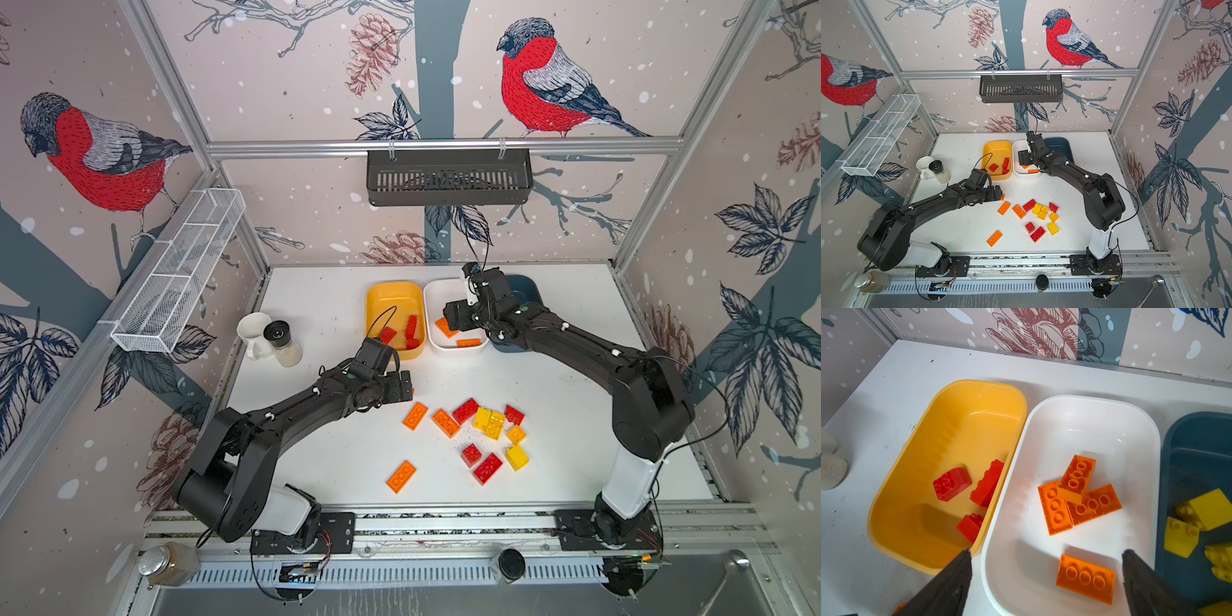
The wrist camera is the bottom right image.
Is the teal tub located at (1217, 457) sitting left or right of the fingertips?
right
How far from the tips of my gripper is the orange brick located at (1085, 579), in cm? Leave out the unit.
14.2
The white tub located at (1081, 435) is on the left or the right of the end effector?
right
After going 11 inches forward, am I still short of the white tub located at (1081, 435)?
no
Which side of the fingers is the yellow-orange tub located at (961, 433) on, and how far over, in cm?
15.6 to the left
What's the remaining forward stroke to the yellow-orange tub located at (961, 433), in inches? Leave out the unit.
9.8
